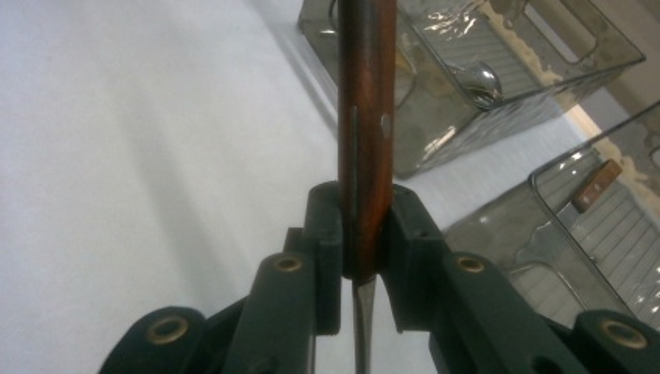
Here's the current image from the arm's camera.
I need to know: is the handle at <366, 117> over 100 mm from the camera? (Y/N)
N.
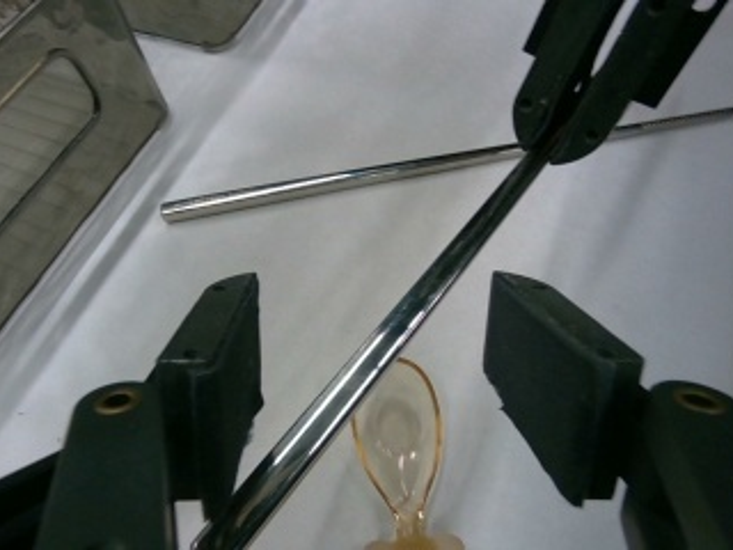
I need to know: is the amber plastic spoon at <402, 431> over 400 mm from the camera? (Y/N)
N.
